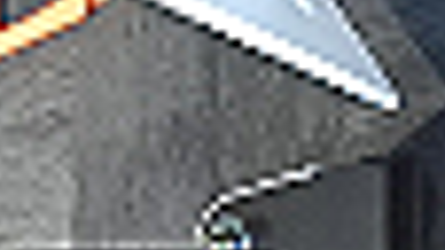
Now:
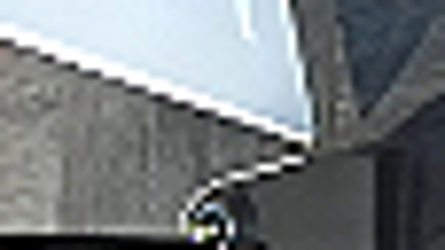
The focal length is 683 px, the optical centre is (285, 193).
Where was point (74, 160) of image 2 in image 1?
[89, 175]
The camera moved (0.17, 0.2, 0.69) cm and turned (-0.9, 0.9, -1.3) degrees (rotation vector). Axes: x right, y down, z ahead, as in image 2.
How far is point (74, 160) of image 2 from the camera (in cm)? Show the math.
Match in image 1: (89, 175)
Lens distortion: small
With the camera's turn undone = (89, 175) rotated by (0.9, -0.9, 1.3) degrees = (78, 160)
Disparity in x = 78 - 74 = 4 px, too small to triangulate
Depth ≈ 126.8 cm
